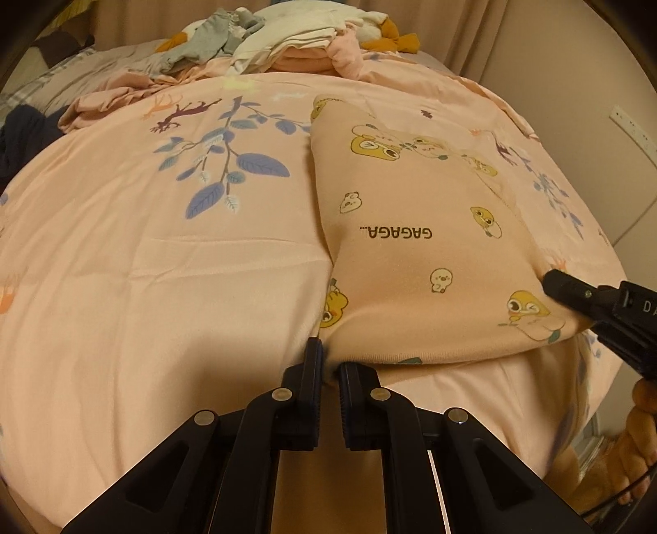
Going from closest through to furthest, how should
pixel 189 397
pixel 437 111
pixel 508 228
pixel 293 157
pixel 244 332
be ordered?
pixel 189 397, pixel 244 332, pixel 508 228, pixel 293 157, pixel 437 111

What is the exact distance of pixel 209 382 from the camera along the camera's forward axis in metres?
0.099

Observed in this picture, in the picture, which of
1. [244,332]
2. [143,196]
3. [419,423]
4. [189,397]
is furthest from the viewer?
[143,196]

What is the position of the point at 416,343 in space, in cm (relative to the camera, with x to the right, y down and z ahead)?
(4.0, 2.8, 10.8)

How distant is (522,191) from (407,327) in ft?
1.179

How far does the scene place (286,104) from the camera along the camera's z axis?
297mm

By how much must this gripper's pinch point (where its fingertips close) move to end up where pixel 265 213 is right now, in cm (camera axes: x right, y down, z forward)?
(-4.2, -8.0, 3.2)

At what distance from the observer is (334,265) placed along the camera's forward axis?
13.3 centimetres

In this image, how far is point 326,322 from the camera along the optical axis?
120 millimetres

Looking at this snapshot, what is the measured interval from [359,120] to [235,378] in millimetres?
190

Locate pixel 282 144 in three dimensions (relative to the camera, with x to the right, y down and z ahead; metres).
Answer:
(-0.045, -0.136, 0.223)

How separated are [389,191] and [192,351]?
131mm

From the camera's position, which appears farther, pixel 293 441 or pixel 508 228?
pixel 508 228

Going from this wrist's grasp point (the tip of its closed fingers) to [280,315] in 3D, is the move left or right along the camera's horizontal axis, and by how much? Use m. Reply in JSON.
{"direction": "left", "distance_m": 0.023}

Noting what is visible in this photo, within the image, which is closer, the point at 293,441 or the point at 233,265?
the point at 293,441

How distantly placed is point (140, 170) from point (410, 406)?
0.278m

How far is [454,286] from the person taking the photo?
11.5 cm

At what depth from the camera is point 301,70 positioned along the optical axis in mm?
377

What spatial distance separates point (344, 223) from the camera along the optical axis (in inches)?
5.26

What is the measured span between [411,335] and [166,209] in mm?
182

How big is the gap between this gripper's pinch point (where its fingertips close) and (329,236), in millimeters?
62

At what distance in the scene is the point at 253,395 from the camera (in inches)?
3.96

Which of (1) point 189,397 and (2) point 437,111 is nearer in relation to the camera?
(1) point 189,397

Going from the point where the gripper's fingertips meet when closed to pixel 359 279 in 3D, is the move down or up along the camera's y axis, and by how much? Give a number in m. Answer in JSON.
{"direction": "up", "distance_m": 0.036}

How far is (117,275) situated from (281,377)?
0.399ft

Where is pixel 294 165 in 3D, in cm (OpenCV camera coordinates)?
(-2.9, -10.0, 20.1)

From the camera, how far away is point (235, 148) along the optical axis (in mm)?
211
